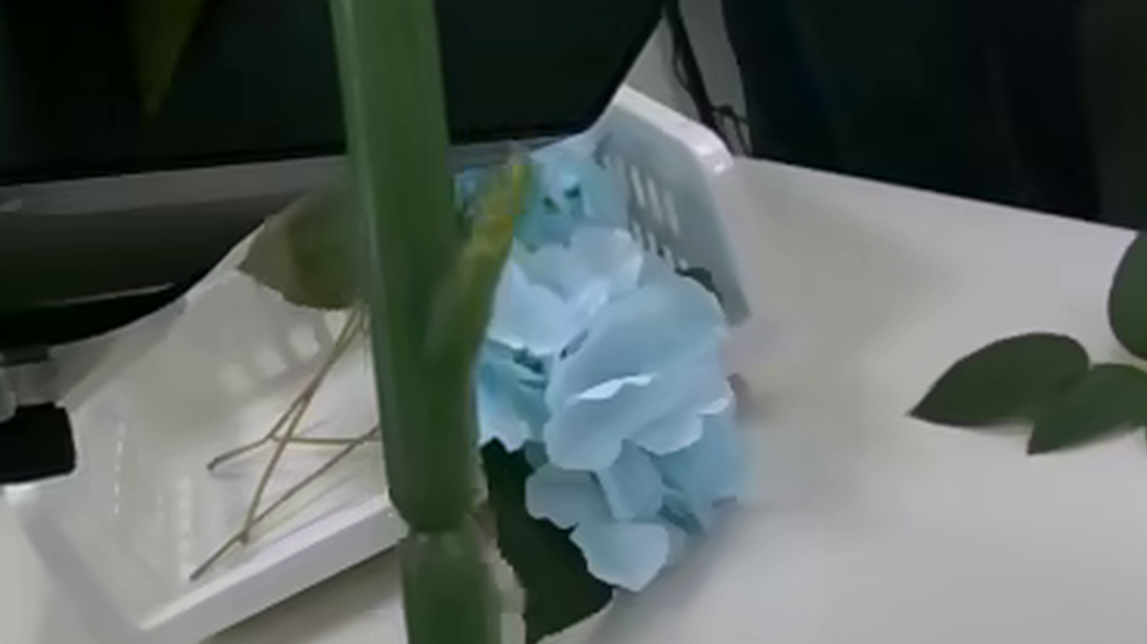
**Question:** Check the length of the big dark leaf @ (x=1011, y=374). Tell me briefly.
**Answer:** Estimated 0.067 meters.

**Question:** What is the distance between the camera and the big dark leaf @ (x=1011, y=374)? Tell me briefly.
**Answer:** It's roughly 0.514 meters from the lens.

